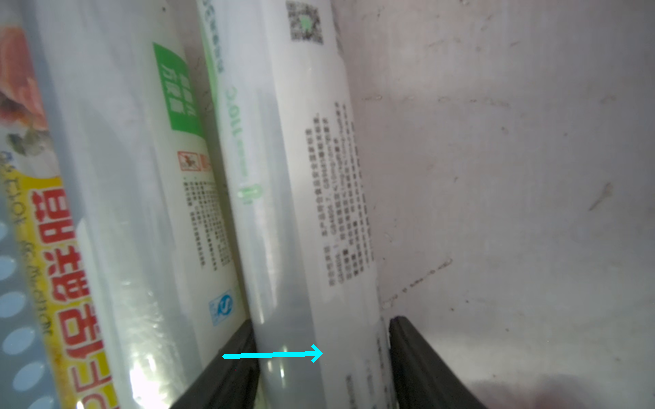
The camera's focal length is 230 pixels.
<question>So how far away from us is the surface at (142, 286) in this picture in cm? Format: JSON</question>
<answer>{"answer_cm": 7.5}</answer>
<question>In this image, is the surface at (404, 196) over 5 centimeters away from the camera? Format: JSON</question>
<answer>{"answer": true}</answer>
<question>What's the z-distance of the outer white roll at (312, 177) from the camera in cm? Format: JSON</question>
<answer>{"answer_cm": 6.8}</answer>
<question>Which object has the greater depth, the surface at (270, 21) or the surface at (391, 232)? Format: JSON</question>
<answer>{"answer": "surface at (391, 232)"}</answer>
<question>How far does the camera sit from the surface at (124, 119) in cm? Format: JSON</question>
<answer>{"answer_cm": 7.5}</answer>
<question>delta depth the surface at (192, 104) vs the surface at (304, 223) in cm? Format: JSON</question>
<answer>{"answer_cm": 2.5}</answer>
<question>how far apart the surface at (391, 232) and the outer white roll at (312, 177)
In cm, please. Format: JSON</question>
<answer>{"answer_cm": 5.6}</answer>
